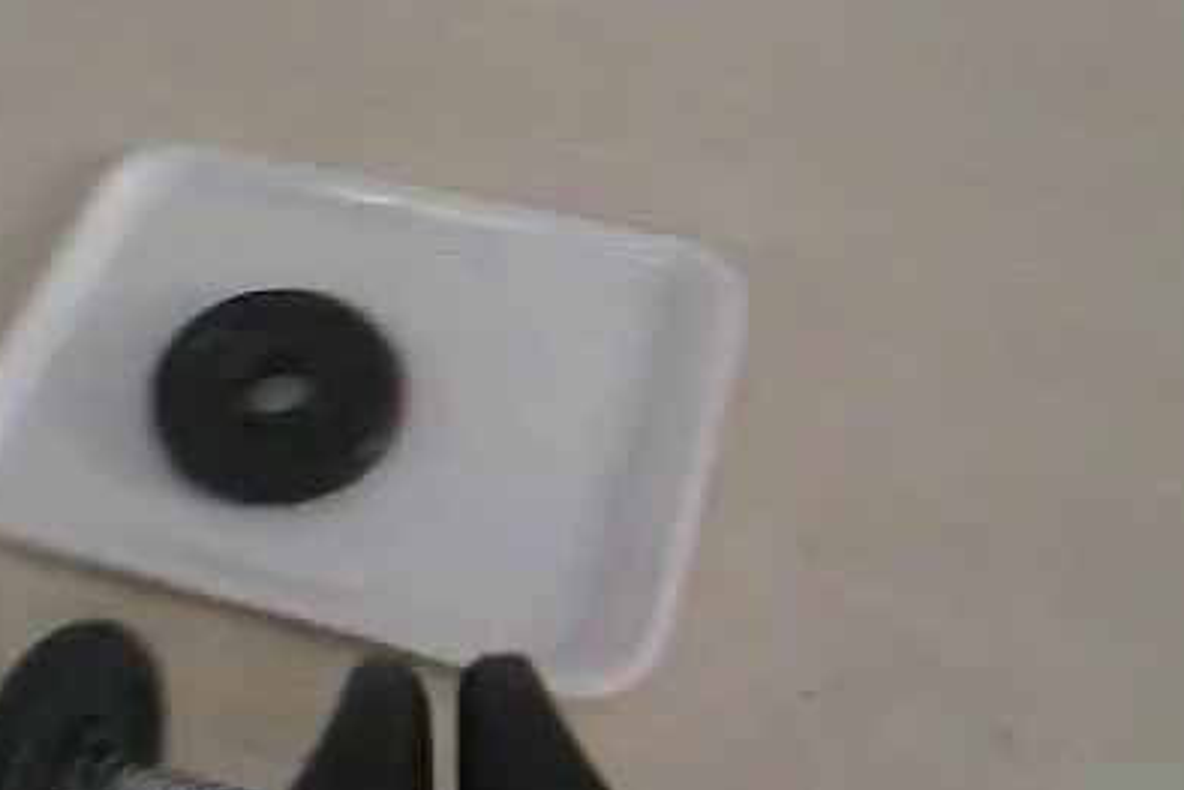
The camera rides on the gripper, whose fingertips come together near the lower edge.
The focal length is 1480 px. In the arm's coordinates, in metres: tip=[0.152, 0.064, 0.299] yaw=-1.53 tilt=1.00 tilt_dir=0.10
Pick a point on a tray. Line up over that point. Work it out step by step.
Tray: pixel (554, 461)
Where the gripper would land: below the picture
Gap right in the picture ≈ 0.014 m
Gap up in the picture ≈ 0.238 m
Picture right, in the arm's axes = (cos(yaw), sin(yaw)) = (cos(-1.53), sin(-1.53)) = (0.041, -0.999)
Picture up, in the arm's axes = (-sin(yaw), cos(yaw)) = (0.999, 0.041)
Move = gap right × picture right + gap up × picture up = 0.014 × (0.041, -0.999) + 0.238 × (0.999, 0.041) = (0.238, -0.004) m
Goal = tip + move = (0.152, 0.064) + (0.238, -0.004) = (0.390, 0.060) m
Distance to move = √(0.238² + (-0.004)²) = 0.238 m
Lined up before the move (within 0.02 m)? 0.238 ≥ 0.02, so no
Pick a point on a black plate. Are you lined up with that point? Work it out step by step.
Black plate: pixel (277, 391)
Where the gripper would land: below the picture
Gap right in the picture ≈ -0.086 m
Gap up in the picture ≈ 0.270 m
Picture right, in the arm's axes = (cos(yaw), sin(yaw)) = (cos(-1.53), sin(-1.53)) = (0.041, -0.999)
Picture up, in the arm's axes = (-sin(yaw), cos(yaw)) = (0.999, 0.041)
Move = gap right × picture right + gap up × picture up = -0.086 × (0.041, -0.999) + 0.270 × (0.999, 0.041) = (0.266, 0.097) m
Goal = tip + move = (0.152, 0.064) + (0.266, 0.097) = (0.418, 0.161) m
Distance to move = √(0.266² + 0.097²) = 0.283 m
Lined up (within 0.02 m)? 0.283 ≥ 0.02, so no
